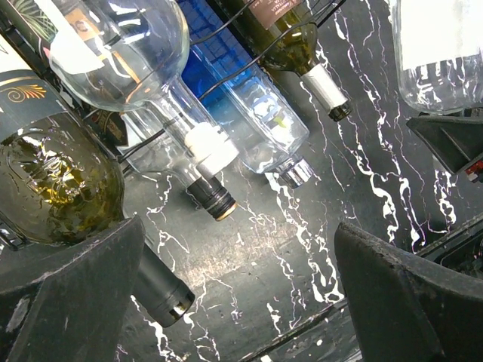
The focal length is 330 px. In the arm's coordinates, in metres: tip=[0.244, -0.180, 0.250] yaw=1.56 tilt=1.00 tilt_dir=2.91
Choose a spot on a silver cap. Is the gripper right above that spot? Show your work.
Silver cap: at (297, 173)
Where the gripper would land: (171, 216)
Offset right in the picture ~ 0.124 m
Offset up in the picture ~ 0.047 m
Picture right, in the arm's axes = (cos(yaw), sin(yaw)) = (cos(1.56), sin(1.56)) = (0.011, 1.000)
Picture up, in the arm's axes = (-sin(yaw), cos(yaw)) = (-1.000, 0.011)
Move = offset right * picture right + offset up * picture up = 0.124 * (0.011, 1.000) + 0.047 * (-1.000, 0.011) = (-0.046, 0.125) m
Target = tip + move = (0.244, -0.180) + (-0.046, 0.125) = (0.198, -0.055) m
Length of the move = sqrt((-0.046)**2 + 0.125**2) = 0.133 m
Lined up (within 0.02 m)? 0.133 >= 0.02, so no
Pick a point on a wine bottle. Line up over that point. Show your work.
Wine bottle: at (8, 139)
Where the gripper would land: (171, 216)
Offset right in the picture ~ -0.108 m
Offset up in the picture ~ 0.043 m
Picture right, in the arm's axes = (cos(yaw), sin(yaw)) = (cos(1.56), sin(1.56)) = (0.011, 1.000)
Picture up, in the arm's axes = (-sin(yaw), cos(yaw)) = (-1.000, 0.011)
Move = offset right * picture right + offset up * picture up = -0.108 * (0.011, 1.000) + 0.043 * (-1.000, 0.011) = (-0.044, -0.108) m
Target = tip + move = (0.244, -0.180) + (-0.044, -0.108) = (0.200, -0.288) m
Length of the move = sqrt((-0.044)**2 + (-0.108)**2) = 0.117 m
Lined up before the move (within 0.02 m)? 0.117 >= 0.02, so no
